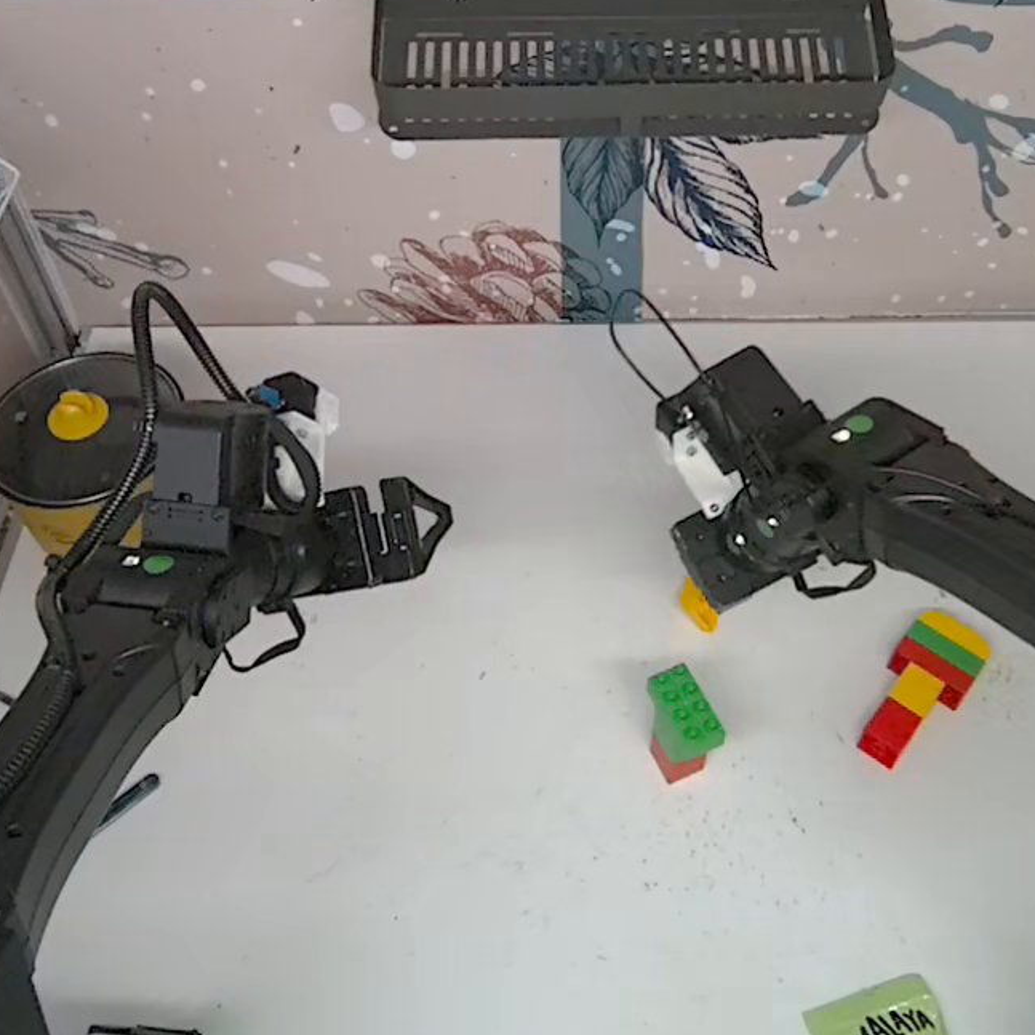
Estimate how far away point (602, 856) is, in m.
0.881
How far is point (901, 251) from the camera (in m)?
1.208
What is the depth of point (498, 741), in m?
0.930
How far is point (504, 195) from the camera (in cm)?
115.5
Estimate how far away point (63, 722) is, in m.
0.511
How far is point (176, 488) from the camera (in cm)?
64.9
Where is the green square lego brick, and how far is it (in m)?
(682, 741), 0.847 m
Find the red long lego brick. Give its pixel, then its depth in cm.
(954, 682), 93.9 cm
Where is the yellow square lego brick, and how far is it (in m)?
(915, 687), 0.948 m
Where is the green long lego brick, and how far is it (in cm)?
(965, 659), 95.5 cm
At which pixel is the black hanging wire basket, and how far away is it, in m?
(573, 48), 1.080 m
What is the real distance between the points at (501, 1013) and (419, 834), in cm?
14.2
